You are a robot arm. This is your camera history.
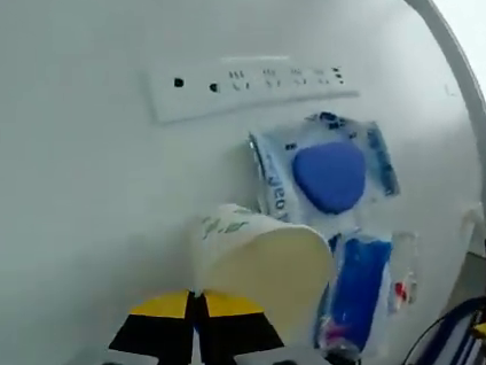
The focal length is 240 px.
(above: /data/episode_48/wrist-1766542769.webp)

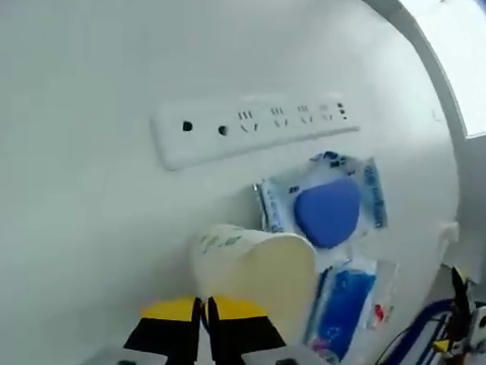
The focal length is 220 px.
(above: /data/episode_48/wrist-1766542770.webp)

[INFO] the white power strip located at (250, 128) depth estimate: 226 mm
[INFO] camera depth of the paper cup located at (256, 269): 106 mm
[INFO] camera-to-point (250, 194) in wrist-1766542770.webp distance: 218 mm
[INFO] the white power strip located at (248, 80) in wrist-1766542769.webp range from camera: 245 mm
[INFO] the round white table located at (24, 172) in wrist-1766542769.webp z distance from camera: 148 mm
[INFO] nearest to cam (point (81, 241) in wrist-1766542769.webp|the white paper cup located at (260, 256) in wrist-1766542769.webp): The white paper cup located at (260, 256) in wrist-1766542769.webp
